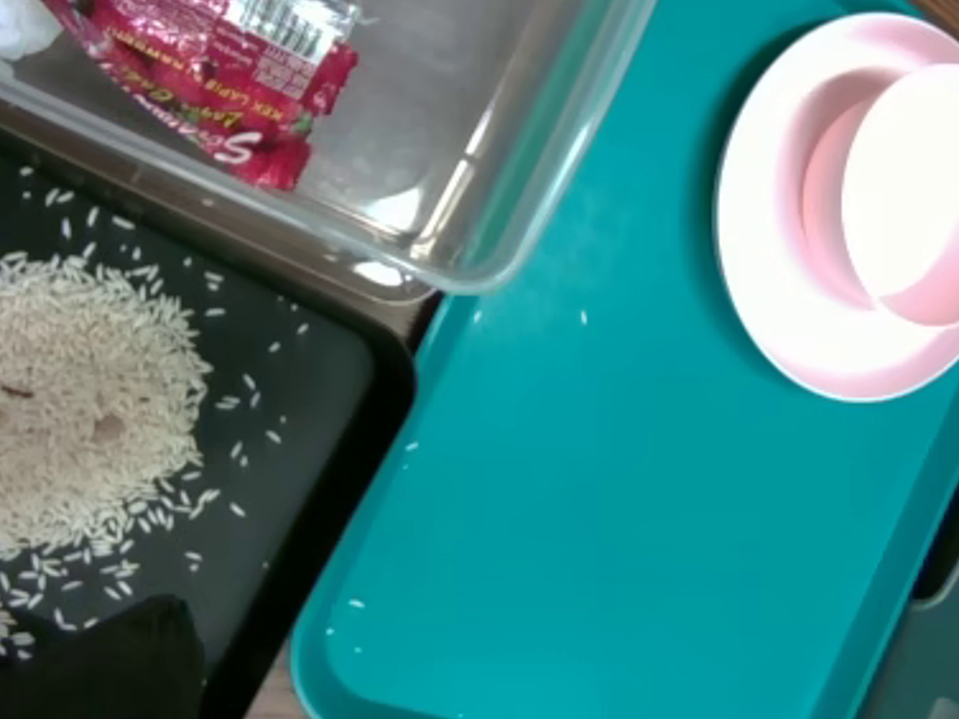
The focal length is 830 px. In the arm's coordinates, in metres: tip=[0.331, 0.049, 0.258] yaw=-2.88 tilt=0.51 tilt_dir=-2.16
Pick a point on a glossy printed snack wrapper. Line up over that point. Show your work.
Glossy printed snack wrapper: pixel (220, 44)
Where the gripper would land: (344, 351)
Error right in the picture ≈ -0.041 m
Error up in the picture ≈ 0.109 m
Picture right, in the arm's axes = (cos(yaw), sin(yaw)) = (cos(-2.88), sin(-2.88)) = (-0.966, -0.259)
Picture up, in the arm's axes = (-sin(yaw), cos(yaw)) = (0.259, -0.966)
Move = error right * picture right + error up * picture up = -0.041 * (-0.966, -0.259) + 0.109 * (0.259, -0.966) = (0.068, -0.095) m
New position = tip + move = (0.331, 0.049) + (0.068, -0.095) = (0.399, -0.046) m
Distance to move = sqrt(0.068^2 + (-0.095)^2) = 0.117 m
Lined up before moving (within 0.02 m)? 0.117 >= 0.02, so no
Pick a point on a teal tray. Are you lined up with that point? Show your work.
Teal tray: pixel (605, 605)
Where the gripper would land: (344, 351)
Error right in the picture ≈ 0.118 m
Error up in the picture ≈ -0.128 m
Picture right, in the arm's axes = (cos(yaw), sin(yaw)) = (cos(-2.88), sin(-2.88)) = (-0.966, -0.259)
Picture up, in the arm's axes = (-sin(yaw), cos(yaw)) = (0.259, -0.966)
Move = error right * picture right + error up * picture up = 0.118 * (-0.966, -0.259) + (-0.128) * (0.259, -0.966) = (-0.147, 0.093) m
New position = tip + move = (0.331, 0.049) + (-0.147, 0.093) = (0.184, 0.142) m
Distance to move = sqrt((-0.147)^2 + 0.093^2) = 0.174 m
Lined up (within 0.02 m)? 0.174 >= 0.02, so no
